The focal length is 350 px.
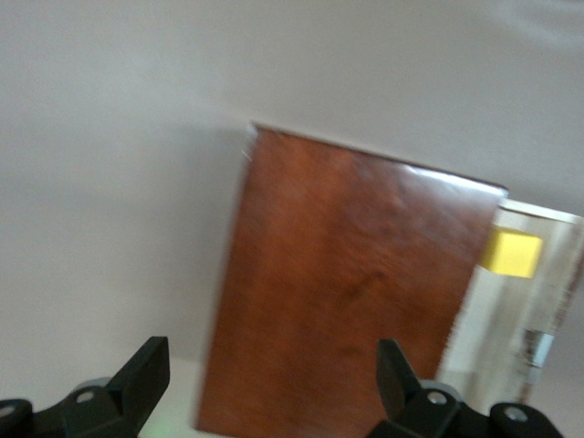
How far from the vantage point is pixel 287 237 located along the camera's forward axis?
1.159 ft

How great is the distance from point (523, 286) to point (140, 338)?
588mm

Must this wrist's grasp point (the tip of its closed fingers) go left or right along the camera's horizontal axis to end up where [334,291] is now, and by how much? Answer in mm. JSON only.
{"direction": "right", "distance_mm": 51}

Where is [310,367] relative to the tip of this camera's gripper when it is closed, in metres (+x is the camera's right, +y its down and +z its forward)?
(0.027, 0.094, 0.218)

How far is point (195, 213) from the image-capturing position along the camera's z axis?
1.846ft

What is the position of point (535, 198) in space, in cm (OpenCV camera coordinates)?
(38.9, -4.0, 56.8)

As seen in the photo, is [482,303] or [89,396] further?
[482,303]

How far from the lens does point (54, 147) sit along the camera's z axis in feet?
1.766

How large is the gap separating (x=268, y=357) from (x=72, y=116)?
459 mm

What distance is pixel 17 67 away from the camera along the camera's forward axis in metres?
0.515

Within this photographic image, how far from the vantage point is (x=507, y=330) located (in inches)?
17.90

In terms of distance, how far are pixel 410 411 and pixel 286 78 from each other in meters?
0.503

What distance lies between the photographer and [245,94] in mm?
528

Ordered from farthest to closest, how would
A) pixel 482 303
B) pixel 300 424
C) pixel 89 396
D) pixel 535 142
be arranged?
1. pixel 535 142
2. pixel 482 303
3. pixel 300 424
4. pixel 89 396

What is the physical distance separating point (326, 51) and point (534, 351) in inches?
19.03

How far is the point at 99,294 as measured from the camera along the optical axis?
586mm

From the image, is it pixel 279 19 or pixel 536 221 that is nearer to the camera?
pixel 536 221

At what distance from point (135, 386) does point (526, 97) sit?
0.633 m

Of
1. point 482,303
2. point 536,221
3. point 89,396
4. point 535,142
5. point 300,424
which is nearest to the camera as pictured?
point 89,396

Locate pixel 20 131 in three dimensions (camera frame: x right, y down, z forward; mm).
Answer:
(-417, -138, 533)

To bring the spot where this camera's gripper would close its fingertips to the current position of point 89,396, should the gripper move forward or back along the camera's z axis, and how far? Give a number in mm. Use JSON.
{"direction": "back", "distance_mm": 61}

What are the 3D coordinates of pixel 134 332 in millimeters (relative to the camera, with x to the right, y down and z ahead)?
(-274, 188, 601)

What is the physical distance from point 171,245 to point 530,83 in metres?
0.612

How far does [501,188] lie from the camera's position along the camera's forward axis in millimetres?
350

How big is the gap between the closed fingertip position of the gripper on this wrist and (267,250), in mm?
195

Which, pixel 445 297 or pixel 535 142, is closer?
pixel 445 297

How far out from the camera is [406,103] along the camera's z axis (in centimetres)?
53.5
